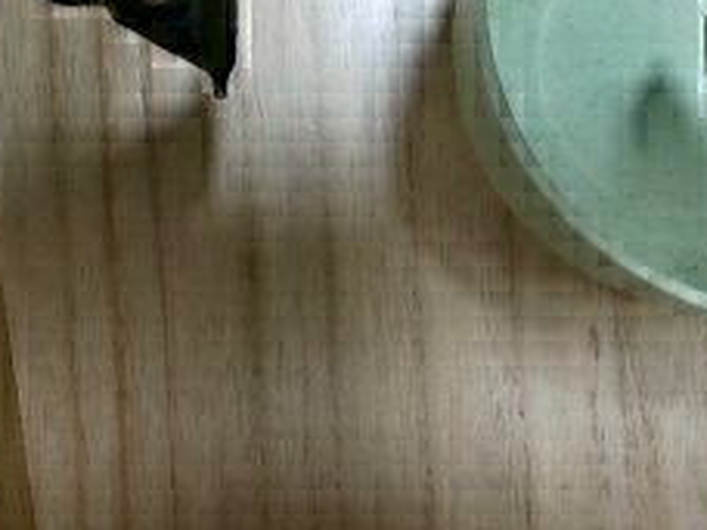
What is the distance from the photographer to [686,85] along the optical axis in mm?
208

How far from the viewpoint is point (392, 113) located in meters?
0.21

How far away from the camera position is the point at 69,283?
0.20 m

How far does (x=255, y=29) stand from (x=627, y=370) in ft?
0.36

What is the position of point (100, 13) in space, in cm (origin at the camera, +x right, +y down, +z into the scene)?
(-5.6, -5.5, 20.9)

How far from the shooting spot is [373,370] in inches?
8.20

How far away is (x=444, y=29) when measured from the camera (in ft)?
0.70

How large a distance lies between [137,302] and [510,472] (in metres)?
0.09

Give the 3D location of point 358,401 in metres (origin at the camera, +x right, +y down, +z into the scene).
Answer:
(0.001, 0.030, 0.208)

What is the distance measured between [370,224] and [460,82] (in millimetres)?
35

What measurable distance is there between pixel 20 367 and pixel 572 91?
13.2 cm

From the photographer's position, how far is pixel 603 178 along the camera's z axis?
0.21m

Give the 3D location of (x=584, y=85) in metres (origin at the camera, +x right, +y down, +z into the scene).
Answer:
(0.048, -0.038, 0.207)

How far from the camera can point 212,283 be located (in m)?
0.21

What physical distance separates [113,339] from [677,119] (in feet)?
0.42

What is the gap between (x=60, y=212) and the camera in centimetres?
20.5

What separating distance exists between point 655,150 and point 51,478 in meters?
0.15

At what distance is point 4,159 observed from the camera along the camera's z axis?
0.673ft
